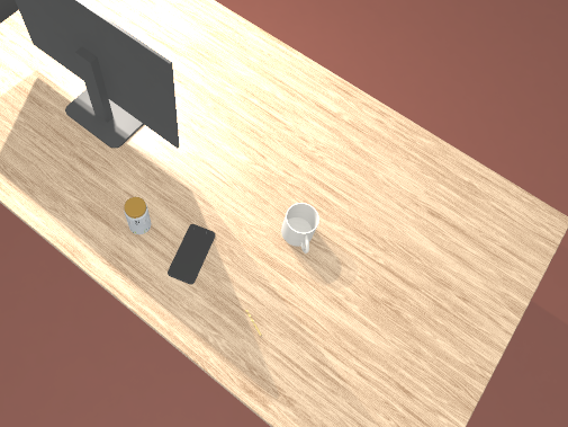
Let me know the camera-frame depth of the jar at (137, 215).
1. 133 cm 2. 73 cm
1
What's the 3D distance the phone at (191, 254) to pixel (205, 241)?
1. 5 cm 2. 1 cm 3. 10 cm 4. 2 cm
1
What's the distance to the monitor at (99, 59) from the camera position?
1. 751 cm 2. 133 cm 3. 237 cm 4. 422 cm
2
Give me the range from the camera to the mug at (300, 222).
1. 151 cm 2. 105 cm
1
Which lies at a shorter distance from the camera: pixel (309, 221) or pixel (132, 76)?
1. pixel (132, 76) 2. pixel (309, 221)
1
